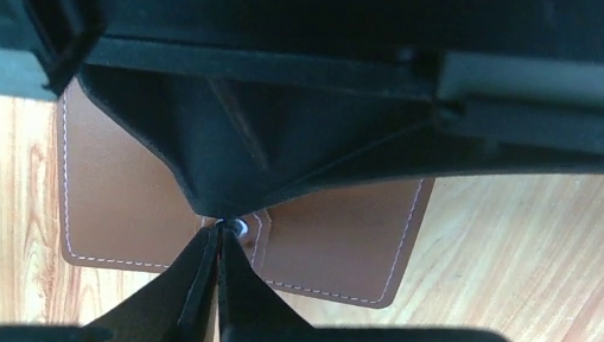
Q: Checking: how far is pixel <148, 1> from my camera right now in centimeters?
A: 4.5
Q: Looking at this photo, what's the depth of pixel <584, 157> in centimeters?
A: 6.8
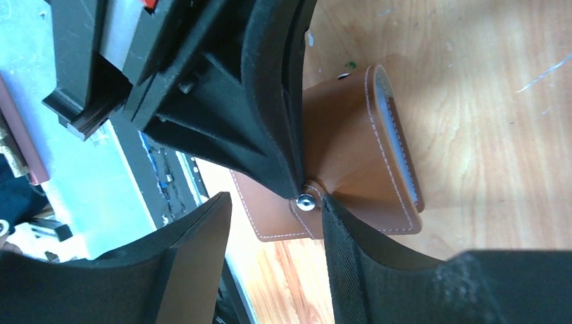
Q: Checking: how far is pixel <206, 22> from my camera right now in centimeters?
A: 6.8
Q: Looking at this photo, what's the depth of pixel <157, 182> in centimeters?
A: 29.8
